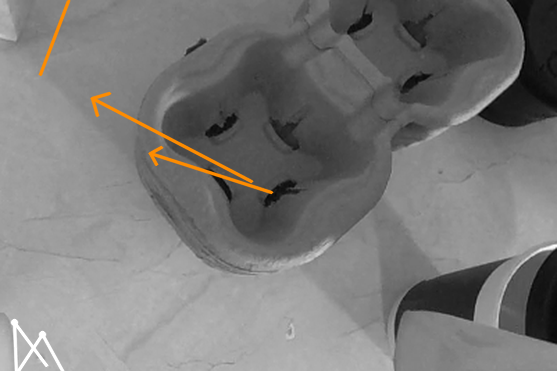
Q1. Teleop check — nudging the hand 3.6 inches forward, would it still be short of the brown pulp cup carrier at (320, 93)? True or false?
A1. True

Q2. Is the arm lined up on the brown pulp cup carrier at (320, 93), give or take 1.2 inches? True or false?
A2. False

